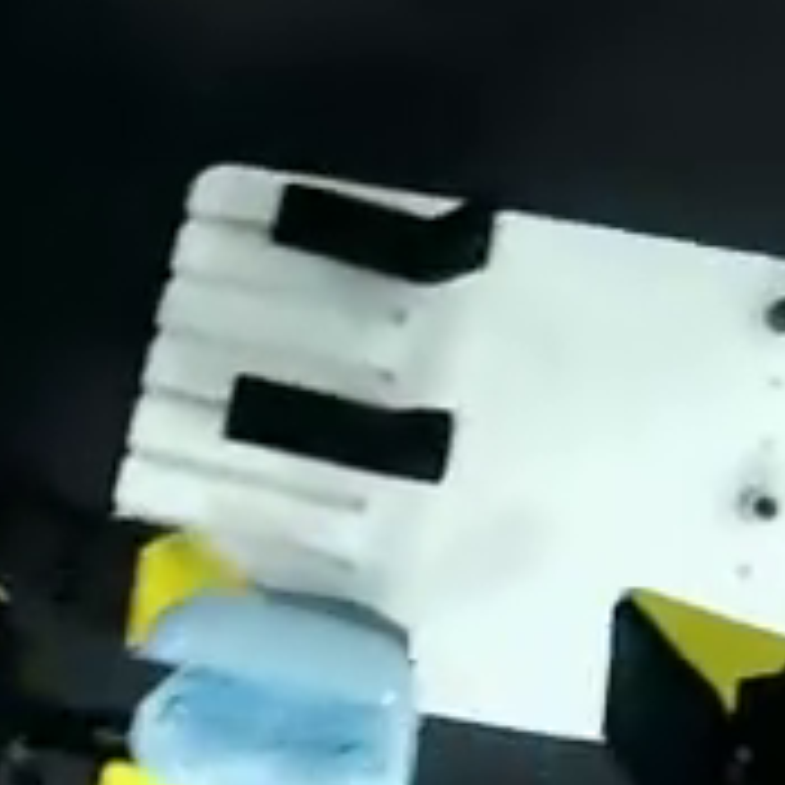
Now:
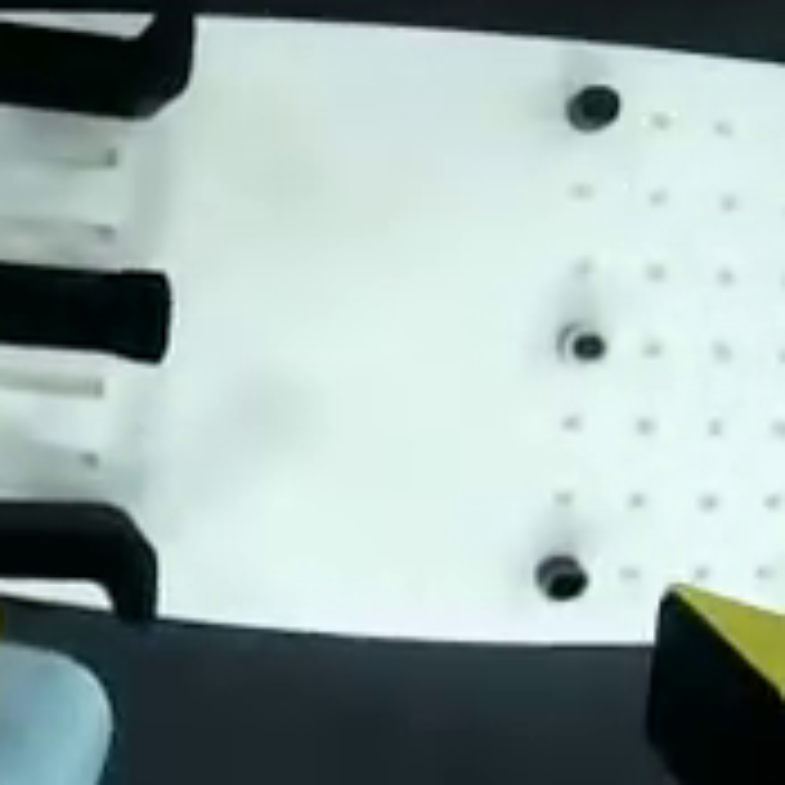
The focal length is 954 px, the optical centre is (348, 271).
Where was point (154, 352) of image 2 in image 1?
[433, 478]
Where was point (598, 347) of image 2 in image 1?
[772, 508]
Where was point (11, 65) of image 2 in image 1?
[327, 225]
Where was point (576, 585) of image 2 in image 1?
hidden
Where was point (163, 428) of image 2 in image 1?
[414, 544]
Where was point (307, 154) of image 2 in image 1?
[559, 331]
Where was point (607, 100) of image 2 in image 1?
out of view
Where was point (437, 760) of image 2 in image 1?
out of view
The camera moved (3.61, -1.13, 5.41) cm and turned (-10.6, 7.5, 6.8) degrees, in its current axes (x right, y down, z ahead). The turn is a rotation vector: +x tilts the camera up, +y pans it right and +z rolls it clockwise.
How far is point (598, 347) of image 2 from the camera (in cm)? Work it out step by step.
In image 1: (772, 508)
Lens distortion: too large to triangulate
Depth by eye ≈ 22.9 cm
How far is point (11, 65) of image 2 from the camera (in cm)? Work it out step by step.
In image 1: (327, 225)
Lens distortion: too large to triangulate
Depth by eye ≈ 21.9 cm
